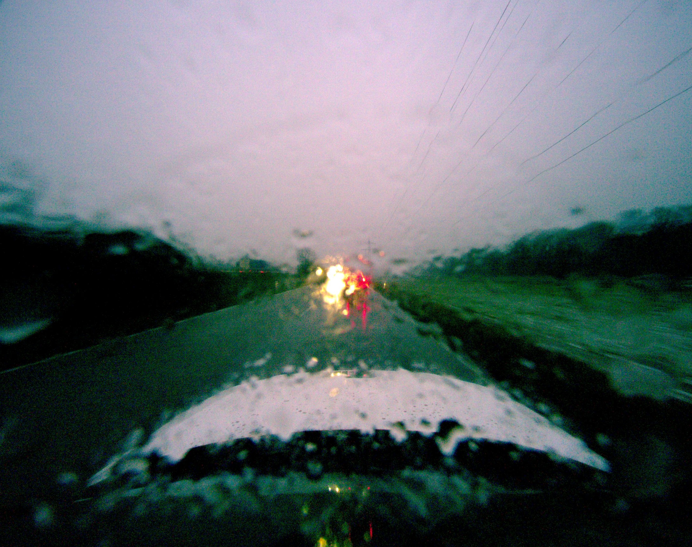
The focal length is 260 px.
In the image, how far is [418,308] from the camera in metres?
10.4

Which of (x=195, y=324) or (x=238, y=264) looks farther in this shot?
(x=238, y=264)

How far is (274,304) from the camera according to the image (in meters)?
13.1

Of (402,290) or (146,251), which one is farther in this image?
(402,290)

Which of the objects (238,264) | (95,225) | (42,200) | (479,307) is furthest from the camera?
(238,264)

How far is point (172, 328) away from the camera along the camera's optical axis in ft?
26.5

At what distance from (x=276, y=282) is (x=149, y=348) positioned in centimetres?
1740

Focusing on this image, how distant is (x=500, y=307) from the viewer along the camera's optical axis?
3092 cm

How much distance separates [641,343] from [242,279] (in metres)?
42.5

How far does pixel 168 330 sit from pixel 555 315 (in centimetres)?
2950

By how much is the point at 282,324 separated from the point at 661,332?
24428mm

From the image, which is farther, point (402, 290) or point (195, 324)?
point (402, 290)

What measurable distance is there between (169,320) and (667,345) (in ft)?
81.1

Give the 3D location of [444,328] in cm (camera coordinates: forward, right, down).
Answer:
(711, 257, 152)

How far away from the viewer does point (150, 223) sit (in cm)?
1384

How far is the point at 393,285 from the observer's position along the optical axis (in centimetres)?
2300

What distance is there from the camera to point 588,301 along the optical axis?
32724 mm

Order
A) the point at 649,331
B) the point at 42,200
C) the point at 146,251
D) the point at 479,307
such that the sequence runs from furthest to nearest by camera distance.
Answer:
1. the point at 479,307
2. the point at 649,331
3. the point at 146,251
4. the point at 42,200

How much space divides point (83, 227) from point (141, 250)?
320 cm

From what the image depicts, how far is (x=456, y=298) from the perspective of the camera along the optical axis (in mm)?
42015

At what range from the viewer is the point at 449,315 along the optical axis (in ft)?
27.6

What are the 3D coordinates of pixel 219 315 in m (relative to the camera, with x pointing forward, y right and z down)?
(10.07, -5.11, 1.65)

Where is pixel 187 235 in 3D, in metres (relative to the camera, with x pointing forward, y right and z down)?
(17.21, -10.84, -2.39)
